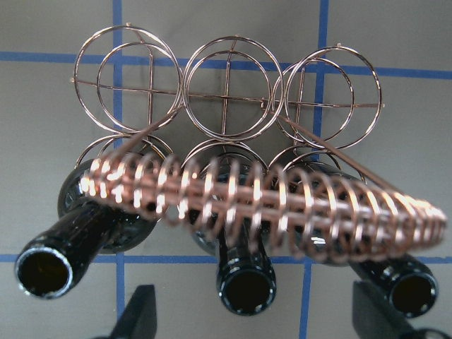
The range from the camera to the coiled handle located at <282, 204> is 16 centimeters.
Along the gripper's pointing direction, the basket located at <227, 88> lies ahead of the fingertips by 23 centimeters.
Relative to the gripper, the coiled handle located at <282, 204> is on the right.
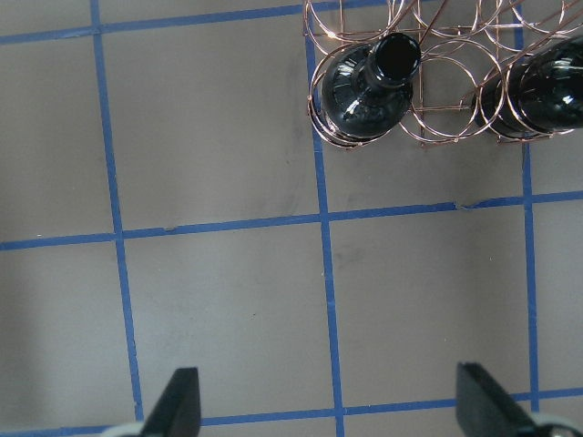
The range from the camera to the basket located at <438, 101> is 48 centimeters.
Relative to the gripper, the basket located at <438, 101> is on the right.
